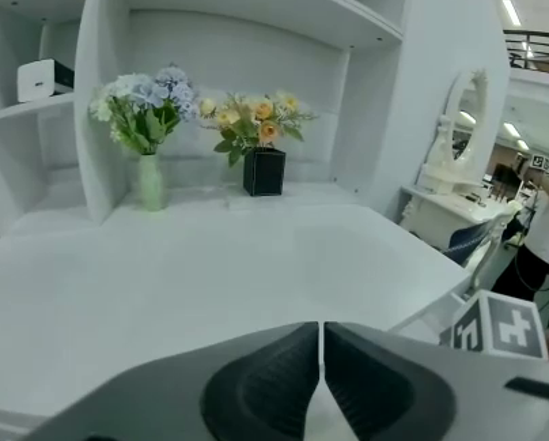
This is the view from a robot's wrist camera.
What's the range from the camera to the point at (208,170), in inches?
about 24.9 inches
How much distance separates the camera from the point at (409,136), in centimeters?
about 83.2 centimeters
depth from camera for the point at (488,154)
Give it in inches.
about 46.1 inches
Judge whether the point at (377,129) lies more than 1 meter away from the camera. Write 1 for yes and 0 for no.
0
